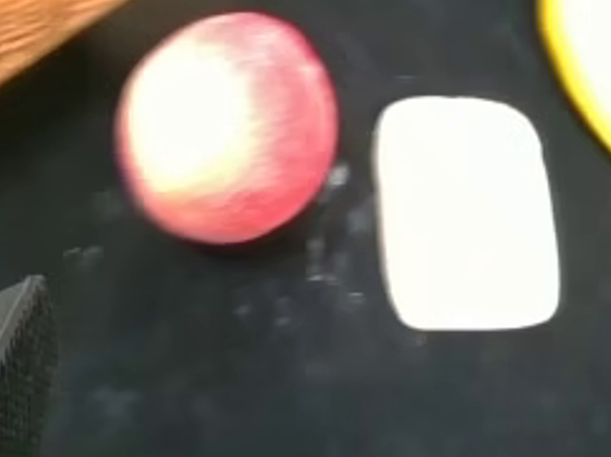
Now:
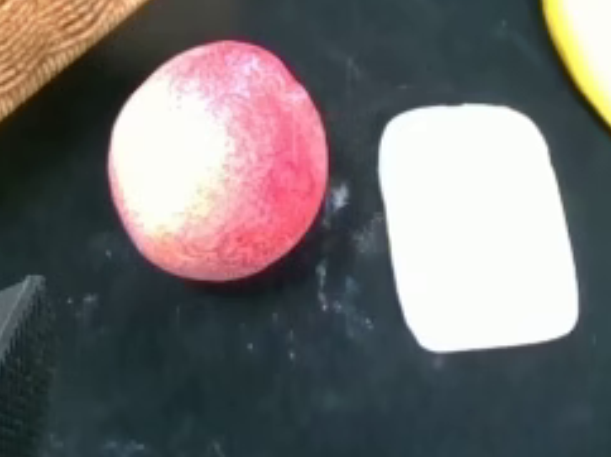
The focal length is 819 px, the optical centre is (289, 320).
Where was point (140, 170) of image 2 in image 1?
[154, 126]
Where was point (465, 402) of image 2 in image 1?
[443, 380]
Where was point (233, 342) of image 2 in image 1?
[227, 304]
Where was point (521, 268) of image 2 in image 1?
[505, 257]
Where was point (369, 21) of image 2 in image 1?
[378, 13]
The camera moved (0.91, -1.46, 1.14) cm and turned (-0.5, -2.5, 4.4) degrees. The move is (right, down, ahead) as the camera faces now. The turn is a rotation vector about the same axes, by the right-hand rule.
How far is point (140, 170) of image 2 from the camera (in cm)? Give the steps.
In image 1: (154, 126)
Lens distortion: small
Corrected for the turn = (154, 126) rotated by (0.5, 2.5, -4.4) degrees = (176, 129)
Shift in y = 129 - 170 = -41 px
Pixels from centre = 129 - 320 = -191 px
Depth = (focal length * move down - pixels from centre * move ahead) / shift = (819 * (-1.46) - (-191) * 1.14) / (-41) = (-1195.74 - (-217.74)) / (-41) = -978 / (-41) = 23.9 cm
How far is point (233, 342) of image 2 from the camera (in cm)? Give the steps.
In image 1: (227, 304)
Lens distortion: small
Corrected for the turn = (227, 304) rotated by (0.5, 2.5, -4.4) degrees = (261, 300)
Shift in y = 300 - 342 = -42 px
Pixels from centre = 300 - 320 = -20 px
Depth = (focal length * move down - pixels from centre * move ahead) / shift = (819 * (-1.46) - (-20) * 1.14) / (-42) = (-1195.74 - (-22.8)) / (-42) = -1172.94 / (-42) = 27.9 cm
